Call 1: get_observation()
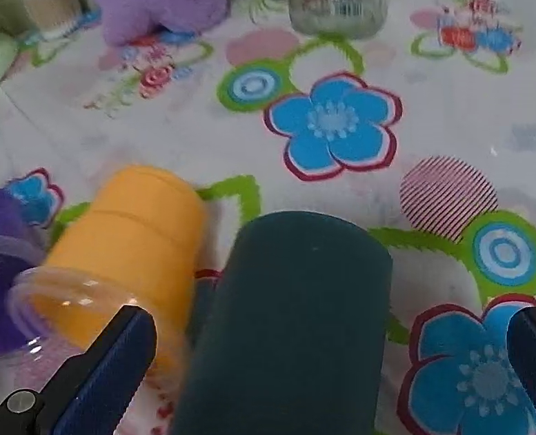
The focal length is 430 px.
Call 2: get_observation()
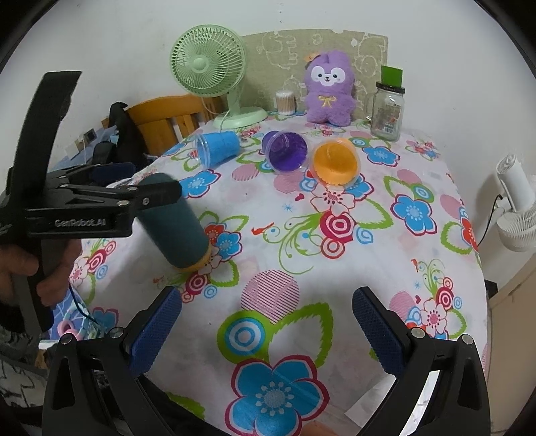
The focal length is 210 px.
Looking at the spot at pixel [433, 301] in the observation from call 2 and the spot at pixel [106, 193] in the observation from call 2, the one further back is the spot at pixel [433, 301] in the observation from call 2.
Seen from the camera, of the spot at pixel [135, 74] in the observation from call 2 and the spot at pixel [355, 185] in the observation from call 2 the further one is the spot at pixel [135, 74] in the observation from call 2.
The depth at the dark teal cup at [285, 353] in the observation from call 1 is 12 centimeters.
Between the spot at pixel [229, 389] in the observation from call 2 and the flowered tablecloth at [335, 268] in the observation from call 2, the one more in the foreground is the spot at pixel [229, 389] in the observation from call 2.
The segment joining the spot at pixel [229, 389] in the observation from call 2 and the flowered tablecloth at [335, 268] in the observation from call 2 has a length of 16 centimeters.
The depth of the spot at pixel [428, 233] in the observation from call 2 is 22 centimeters.
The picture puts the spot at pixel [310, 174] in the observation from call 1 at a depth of 23 centimeters.
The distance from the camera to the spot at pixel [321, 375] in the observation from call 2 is 14 centimeters.
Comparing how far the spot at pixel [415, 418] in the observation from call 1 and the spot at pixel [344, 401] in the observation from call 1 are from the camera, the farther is the spot at pixel [415, 418] in the observation from call 1.
